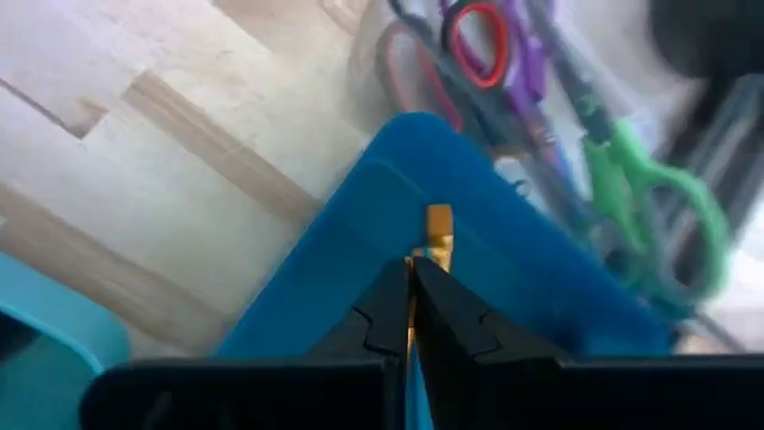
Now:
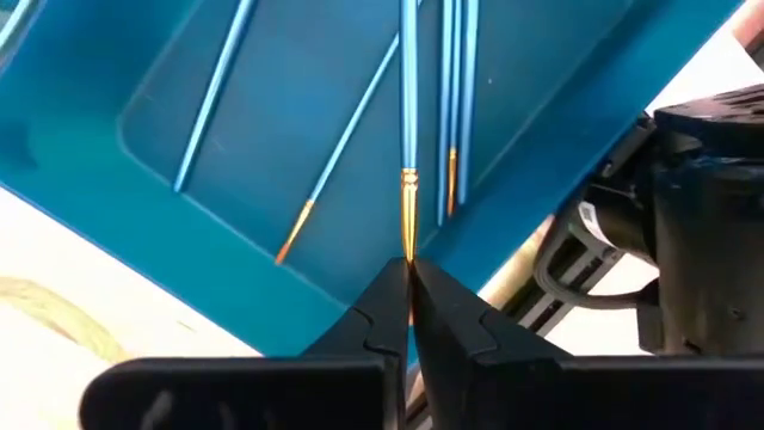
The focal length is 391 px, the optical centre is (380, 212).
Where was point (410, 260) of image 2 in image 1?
on the gripper
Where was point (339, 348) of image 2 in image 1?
on the gripper
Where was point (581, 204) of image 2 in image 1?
moved
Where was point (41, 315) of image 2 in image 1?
out of view
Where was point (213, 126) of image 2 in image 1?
out of view
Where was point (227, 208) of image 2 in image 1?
out of view
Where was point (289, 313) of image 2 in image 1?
out of view
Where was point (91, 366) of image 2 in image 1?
out of view
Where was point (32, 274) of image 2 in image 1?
out of view
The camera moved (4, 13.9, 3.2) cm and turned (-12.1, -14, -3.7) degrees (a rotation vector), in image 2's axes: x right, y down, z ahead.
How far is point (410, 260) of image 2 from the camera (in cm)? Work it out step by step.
In image 1: it moves with the camera, so can't triangulate
Depth by eye ≈ 10.1 cm
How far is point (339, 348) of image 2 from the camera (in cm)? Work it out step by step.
In image 1: it moves with the camera, so can't triangulate
Depth by eye ≈ 6.1 cm
